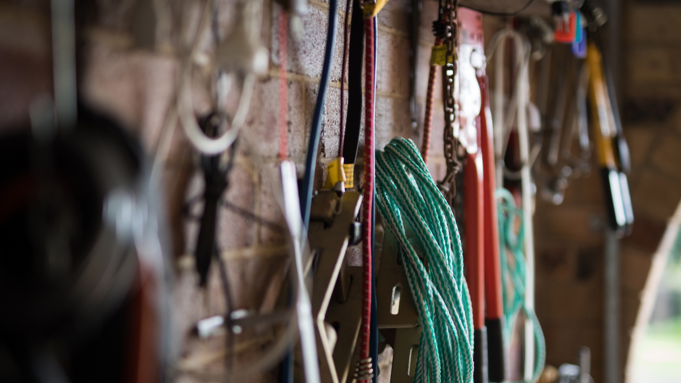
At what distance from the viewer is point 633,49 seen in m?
2.27

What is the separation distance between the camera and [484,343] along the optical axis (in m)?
1.11

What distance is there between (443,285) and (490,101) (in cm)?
88

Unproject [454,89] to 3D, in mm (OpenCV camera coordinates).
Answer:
(197, -175, 1102)

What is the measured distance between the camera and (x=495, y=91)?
1.75 m

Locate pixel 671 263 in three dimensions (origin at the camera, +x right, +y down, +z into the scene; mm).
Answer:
(3250, 709, 6211)

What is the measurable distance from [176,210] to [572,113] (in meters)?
1.63

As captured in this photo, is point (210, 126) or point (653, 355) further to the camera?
point (653, 355)

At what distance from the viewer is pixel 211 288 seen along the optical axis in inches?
29.0

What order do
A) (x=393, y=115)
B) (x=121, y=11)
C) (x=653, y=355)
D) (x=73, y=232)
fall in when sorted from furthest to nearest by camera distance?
(x=653, y=355), (x=393, y=115), (x=121, y=11), (x=73, y=232)

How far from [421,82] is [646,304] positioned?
4.94 feet

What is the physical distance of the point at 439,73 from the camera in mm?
1324

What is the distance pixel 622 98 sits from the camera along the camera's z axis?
229 cm

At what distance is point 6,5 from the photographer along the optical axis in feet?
1.71

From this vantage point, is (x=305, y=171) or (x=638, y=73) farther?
(x=638, y=73)

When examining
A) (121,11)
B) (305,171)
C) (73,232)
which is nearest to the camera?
(73,232)

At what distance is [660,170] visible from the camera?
2241mm

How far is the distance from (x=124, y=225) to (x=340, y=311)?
0.46m

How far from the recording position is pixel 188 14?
0.63 metres

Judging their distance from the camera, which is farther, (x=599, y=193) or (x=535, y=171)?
(x=599, y=193)

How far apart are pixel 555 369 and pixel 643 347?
16.7ft

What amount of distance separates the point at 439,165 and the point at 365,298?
1.88 feet

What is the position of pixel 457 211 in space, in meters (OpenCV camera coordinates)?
(0.24, 0.04, 1.29)
